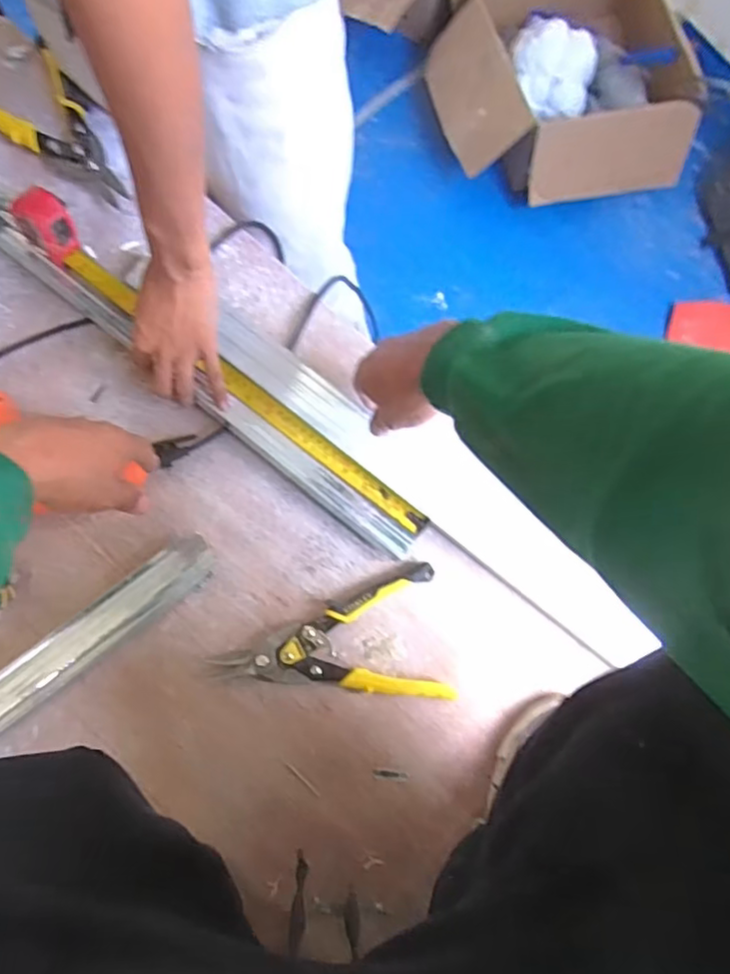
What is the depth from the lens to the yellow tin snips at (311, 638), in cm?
63.2
